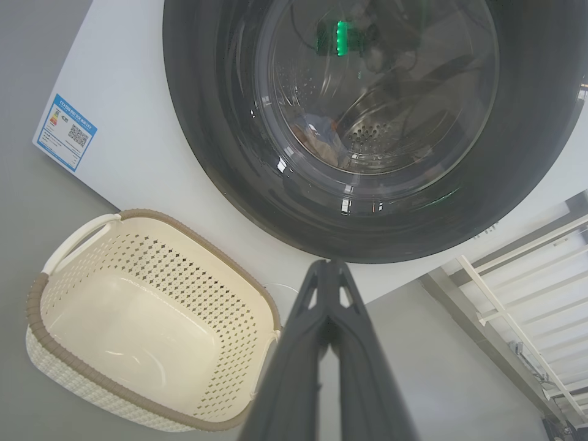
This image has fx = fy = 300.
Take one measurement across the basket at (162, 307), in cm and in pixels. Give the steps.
Physical size ≈ 24.6 cm
Edge pixels: (107, 410), (201, 238)
Apparent size = sqrt((201 - 107)^2 + (410 - 238)^2) = 196 px
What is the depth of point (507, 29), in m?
0.31
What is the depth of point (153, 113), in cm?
40.5
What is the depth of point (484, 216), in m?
0.41
